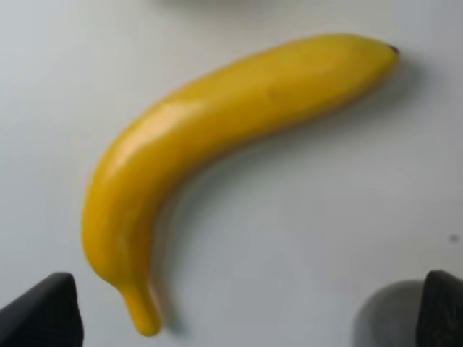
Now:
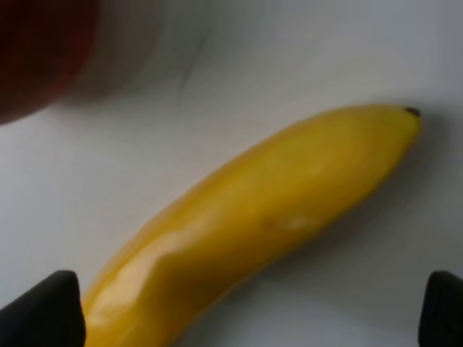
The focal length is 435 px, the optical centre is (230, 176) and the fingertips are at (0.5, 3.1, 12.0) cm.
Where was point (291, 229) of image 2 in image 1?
[286, 103]
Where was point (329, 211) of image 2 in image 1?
[314, 98]
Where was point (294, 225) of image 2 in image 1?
[288, 100]
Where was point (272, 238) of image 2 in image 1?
[271, 106]
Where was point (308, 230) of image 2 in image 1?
[297, 108]
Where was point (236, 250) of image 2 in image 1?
[243, 108]
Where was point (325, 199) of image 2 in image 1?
[313, 88]
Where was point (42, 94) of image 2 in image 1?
out of view
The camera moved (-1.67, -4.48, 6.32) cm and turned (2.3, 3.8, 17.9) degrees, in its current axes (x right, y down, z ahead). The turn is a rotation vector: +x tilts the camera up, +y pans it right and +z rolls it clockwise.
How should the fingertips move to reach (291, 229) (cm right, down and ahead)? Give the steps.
Match in image 1: (286, 103)
Lens distortion: small
Without the rotation = (286, 103) rotated by (-2.3, -3.8, -17.9) degrees = (235, 112)
Parallax in y = 112 - 229 = -117 px
Pixels from centre = 112 - 176 = -64 px
Depth = (focal length * move down - pixels from centre * move ahead) / parallax = (435 * (-4.48) - (-64) * 6.32) / (-117) = (-1948.8 - (-404.48)) / (-117) = -1544.32 / (-117) = 13.2 cm
Right of the camera = (x - centre x) * depth / focal length = (291 - 230) * 13.2 / 435 = 1.9 cm
Down from the camera = (y - centre y) * depth / focal length = (229 - 176) * 13.2 / 435 = 1.6 cm
Offset = (right, down, depth) - fingertips = (1.9, 1.6, 13.2) - (0.5, 3.1, 12.0) = (1.4, -1.5, 1.2) cm
Would the fingertips close on that exact spot? no
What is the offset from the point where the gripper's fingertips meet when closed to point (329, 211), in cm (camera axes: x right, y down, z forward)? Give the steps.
Match in image 1: (314, 98)
Lens distortion: small
Without the rotation = (314, 98) rotated by (-2.3, -3.8, -17.9) degrees = (260, 99)
Parallax in y = 99 - 211 = -112 px
Pixels from centre = 99 - 176 = -77 px
Depth = (focal length * move down - pixels from centre * move ahead) / parallax = (435 * (-4.48) - (-77) * 6.32) / (-112) = (-1948.8 - (-486.64)) / (-112) = -1462.16 / (-112) = 13.1 cm
Right of the camera = (x - centre x) * depth / focal length = (329 - 230) * 13.1 / 435 = 3.0 cm
Down from the camera = (y - centre y) * depth / focal length = (211 - 176) * 13.1 / 435 = 1.1 cm
Offset = (right, down, depth) - fingertips = (3.0, 1.1, 13.1) - (0.5, 3.1, 12.0) = (2.5, -2.0, 1.1) cm
Would the fingertips close on that exact spot? no
